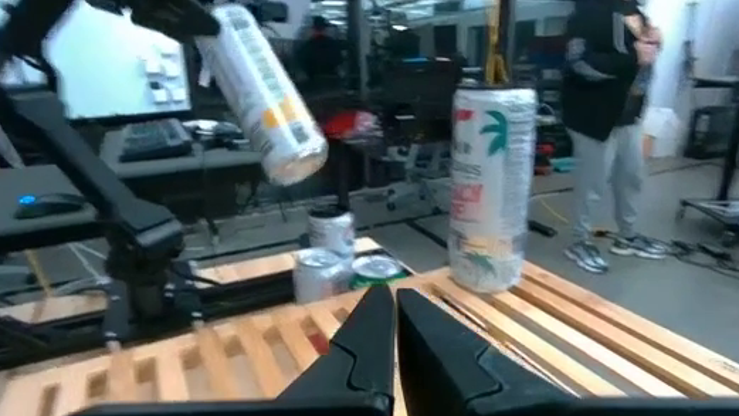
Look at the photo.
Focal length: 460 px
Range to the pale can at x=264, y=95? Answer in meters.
0.40 m.

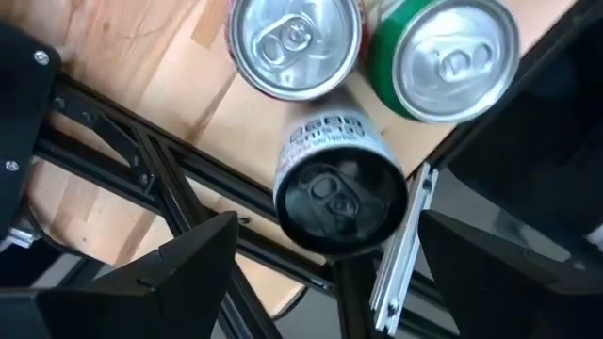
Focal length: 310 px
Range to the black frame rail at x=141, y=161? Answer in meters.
0.23 m.

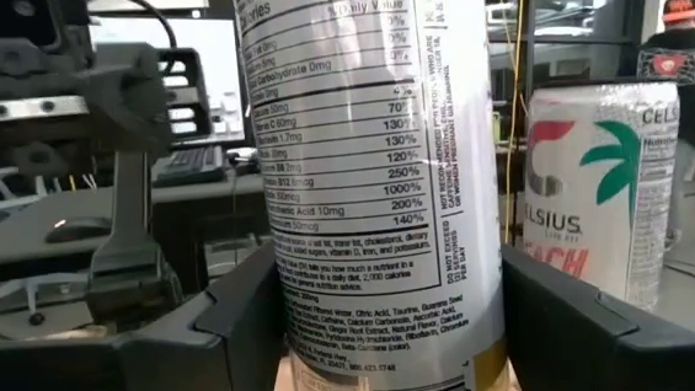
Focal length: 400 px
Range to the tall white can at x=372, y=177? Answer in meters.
0.07 m.

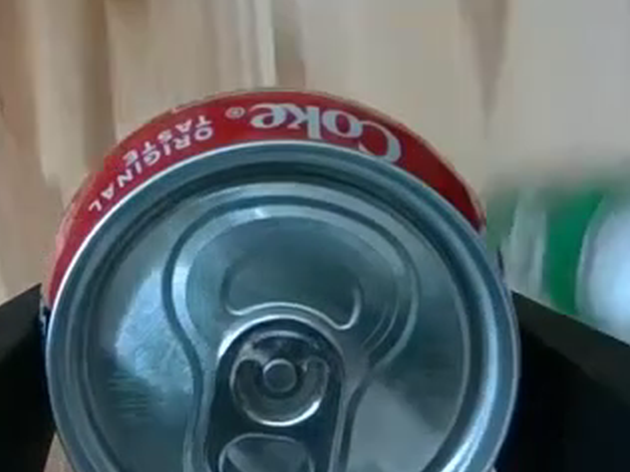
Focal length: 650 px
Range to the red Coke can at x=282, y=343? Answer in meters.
0.07 m.

